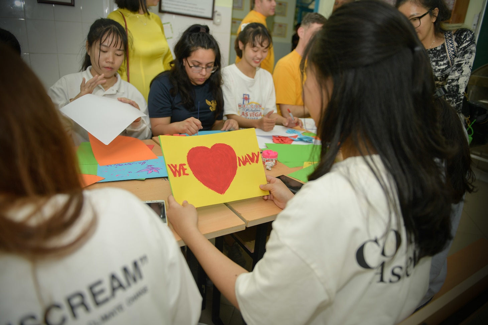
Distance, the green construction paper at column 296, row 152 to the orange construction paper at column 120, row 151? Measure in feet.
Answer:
Approx. 2.3 feet.
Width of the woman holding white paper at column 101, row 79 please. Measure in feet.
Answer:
Approx. 1.2 feet.
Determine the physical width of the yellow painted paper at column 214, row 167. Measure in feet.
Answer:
Approx. 0.9 feet.
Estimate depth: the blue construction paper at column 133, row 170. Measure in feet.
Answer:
Approx. 4.1 feet.
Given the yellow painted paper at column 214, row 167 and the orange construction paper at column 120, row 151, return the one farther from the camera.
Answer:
The orange construction paper.
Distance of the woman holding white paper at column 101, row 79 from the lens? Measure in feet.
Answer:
Approx. 4.9 feet.
